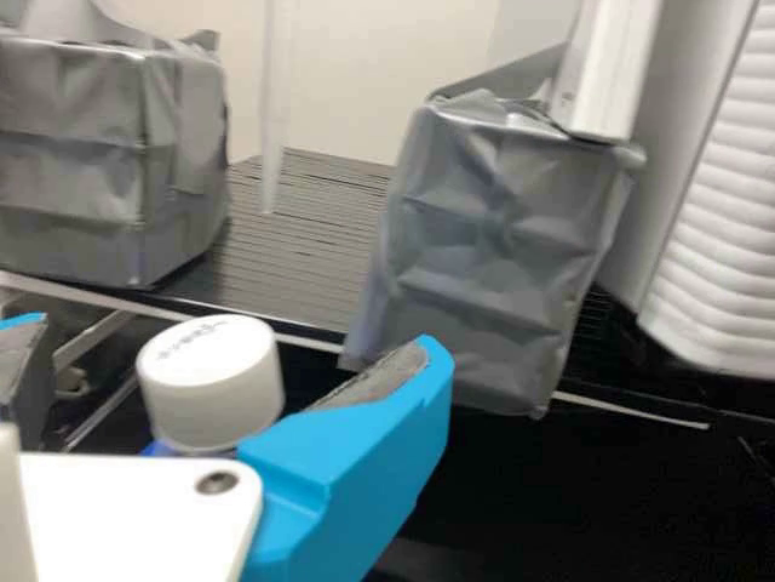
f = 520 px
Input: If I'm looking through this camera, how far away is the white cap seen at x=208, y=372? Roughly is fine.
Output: 0.15 m
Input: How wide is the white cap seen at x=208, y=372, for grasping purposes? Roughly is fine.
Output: 0.04 m
